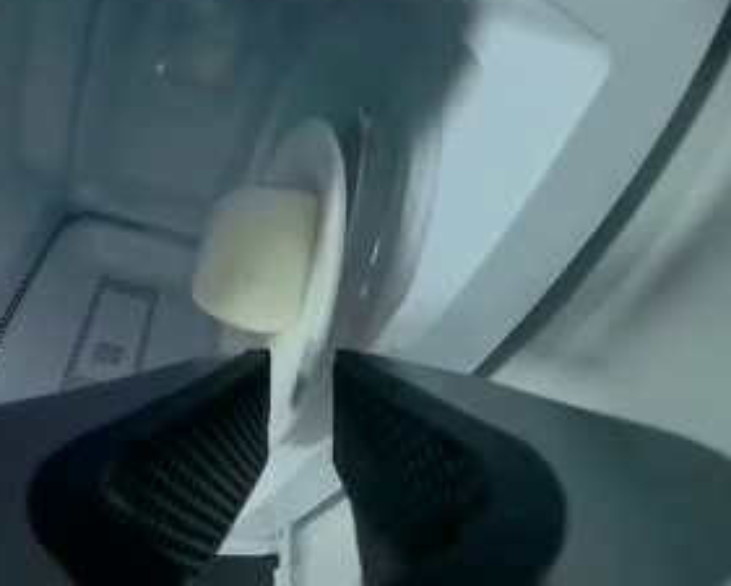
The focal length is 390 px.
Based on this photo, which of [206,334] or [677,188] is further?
[206,334]

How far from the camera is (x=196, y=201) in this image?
0.35m

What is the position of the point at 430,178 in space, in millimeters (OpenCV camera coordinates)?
(21, -35, 120)

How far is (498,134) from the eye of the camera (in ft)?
0.31

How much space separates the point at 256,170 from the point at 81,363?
21.7cm

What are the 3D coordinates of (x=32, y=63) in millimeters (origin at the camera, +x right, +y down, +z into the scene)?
(-237, -146, 187)

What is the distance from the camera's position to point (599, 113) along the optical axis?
7.2 centimetres

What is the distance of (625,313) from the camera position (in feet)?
0.34

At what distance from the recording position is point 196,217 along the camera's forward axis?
0.36 meters

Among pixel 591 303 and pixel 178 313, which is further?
pixel 178 313

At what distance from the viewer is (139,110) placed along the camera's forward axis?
0.28 meters

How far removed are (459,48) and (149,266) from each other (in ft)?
1.11

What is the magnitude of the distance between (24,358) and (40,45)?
224 mm

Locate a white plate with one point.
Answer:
(329, 246)

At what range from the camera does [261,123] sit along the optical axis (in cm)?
31.4

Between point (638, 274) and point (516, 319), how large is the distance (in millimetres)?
36

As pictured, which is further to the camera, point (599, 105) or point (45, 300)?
point (45, 300)

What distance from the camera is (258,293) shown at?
0.487 ft
